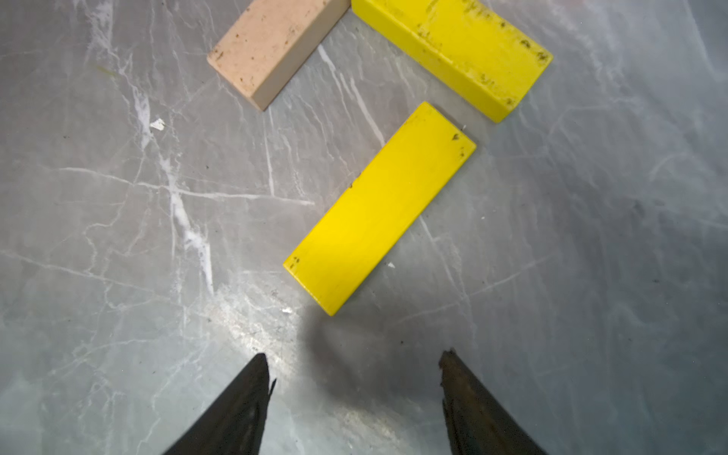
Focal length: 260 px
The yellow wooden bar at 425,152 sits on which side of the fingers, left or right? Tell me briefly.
Right for the yellow wooden bar at 425,152.
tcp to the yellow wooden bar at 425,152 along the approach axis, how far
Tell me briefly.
About 50 mm.
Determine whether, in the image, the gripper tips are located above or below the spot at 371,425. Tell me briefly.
The gripper tips appear above the spot at 371,425 in the image.
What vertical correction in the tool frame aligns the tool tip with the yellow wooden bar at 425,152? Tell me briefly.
Move the gripper 64 mm up.
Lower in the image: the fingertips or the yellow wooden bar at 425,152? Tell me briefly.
In the image, the fingertips appear lower than the yellow wooden bar at 425,152.
